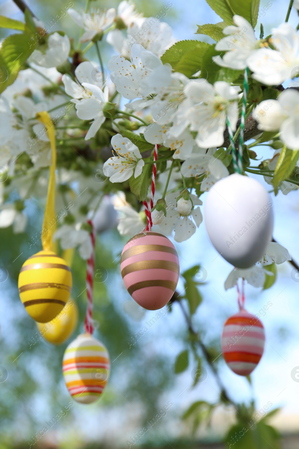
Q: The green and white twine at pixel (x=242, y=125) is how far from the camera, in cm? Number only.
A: 25
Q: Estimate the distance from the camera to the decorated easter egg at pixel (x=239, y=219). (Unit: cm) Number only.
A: 24
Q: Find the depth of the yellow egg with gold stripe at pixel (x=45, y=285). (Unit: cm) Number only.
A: 32
